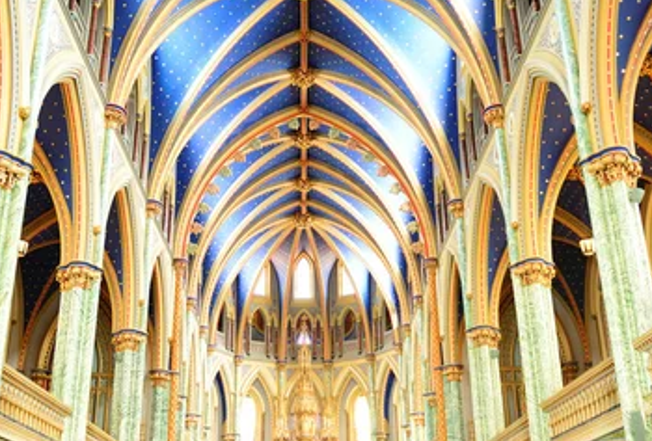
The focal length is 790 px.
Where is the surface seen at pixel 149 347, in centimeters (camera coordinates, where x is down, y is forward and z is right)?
(508, 3116, -706)

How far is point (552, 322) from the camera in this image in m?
17.0

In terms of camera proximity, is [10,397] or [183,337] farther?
[183,337]

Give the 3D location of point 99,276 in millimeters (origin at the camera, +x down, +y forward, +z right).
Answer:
(1234, 17176, -4993)

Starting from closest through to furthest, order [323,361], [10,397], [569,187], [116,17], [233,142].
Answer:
[10,397] < [116,17] < [569,187] < [233,142] < [323,361]

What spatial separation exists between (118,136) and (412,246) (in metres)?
14.9

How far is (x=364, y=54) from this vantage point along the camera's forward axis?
25.4 m

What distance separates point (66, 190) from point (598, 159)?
11234 mm

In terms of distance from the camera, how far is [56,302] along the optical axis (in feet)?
89.5

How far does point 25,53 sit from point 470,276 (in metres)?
13.7

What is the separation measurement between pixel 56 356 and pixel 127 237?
6.07 metres

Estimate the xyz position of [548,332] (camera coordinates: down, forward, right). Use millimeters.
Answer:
(2392, 16867, 4745)

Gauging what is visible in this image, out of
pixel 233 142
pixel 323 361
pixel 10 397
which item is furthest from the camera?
pixel 323 361

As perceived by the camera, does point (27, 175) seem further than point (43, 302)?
No

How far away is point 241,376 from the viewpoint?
4008 cm

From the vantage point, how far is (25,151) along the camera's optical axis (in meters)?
13.0

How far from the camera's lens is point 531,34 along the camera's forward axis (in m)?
16.7

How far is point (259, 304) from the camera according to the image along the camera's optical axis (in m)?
42.4

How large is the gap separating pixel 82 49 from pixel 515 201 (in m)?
10.0

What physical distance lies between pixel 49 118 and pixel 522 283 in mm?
11177

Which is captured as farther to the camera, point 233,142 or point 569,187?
point 233,142

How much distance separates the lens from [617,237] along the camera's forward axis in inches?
492

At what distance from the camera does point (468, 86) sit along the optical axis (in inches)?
896
